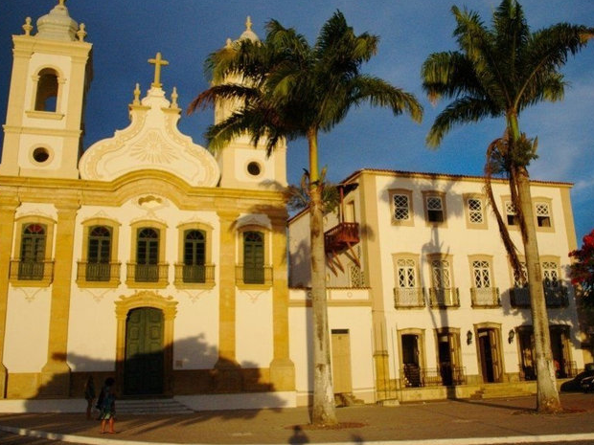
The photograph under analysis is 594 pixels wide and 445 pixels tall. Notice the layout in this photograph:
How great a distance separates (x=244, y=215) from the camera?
2346cm

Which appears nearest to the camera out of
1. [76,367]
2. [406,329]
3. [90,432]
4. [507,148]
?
[90,432]

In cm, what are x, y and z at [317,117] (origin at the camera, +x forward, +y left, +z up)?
(1674, -56, 284)

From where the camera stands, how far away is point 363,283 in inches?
1015

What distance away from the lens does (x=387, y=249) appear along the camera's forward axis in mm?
25844

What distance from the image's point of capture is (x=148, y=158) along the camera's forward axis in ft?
76.4

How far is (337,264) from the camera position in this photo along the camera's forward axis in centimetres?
2801

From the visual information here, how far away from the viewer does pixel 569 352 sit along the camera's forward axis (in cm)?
2727

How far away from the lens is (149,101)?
23.9m

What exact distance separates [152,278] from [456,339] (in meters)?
12.6

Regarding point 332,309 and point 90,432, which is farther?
point 332,309

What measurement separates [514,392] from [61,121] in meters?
20.3

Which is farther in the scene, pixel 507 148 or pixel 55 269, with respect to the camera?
pixel 55 269

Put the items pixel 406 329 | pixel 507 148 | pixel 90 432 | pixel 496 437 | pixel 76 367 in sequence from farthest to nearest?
1. pixel 406 329
2. pixel 76 367
3. pixel 507 148
4. pixel 90 432
5. pixel 496 437

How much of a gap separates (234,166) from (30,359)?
9700mm

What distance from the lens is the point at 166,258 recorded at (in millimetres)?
22421

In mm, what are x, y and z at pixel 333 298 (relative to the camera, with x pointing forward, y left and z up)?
(23847, -1414, -2893)

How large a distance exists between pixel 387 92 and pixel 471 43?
9.20 feet

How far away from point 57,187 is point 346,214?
39.6 ft

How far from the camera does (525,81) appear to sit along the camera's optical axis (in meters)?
17.4

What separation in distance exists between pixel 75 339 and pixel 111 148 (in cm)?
690

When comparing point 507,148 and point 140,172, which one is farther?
point 140,172

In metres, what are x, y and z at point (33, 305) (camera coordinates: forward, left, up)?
(21.05, 8.77, -2.77)
